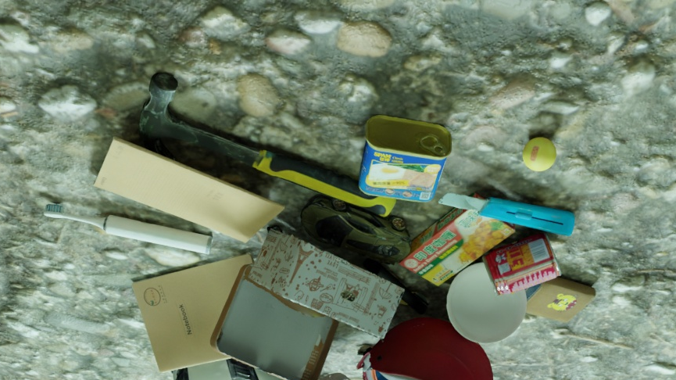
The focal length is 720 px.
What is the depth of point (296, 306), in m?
1.047
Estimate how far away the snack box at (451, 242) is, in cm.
99.6
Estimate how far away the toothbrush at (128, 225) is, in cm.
98.3
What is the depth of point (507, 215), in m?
0.924
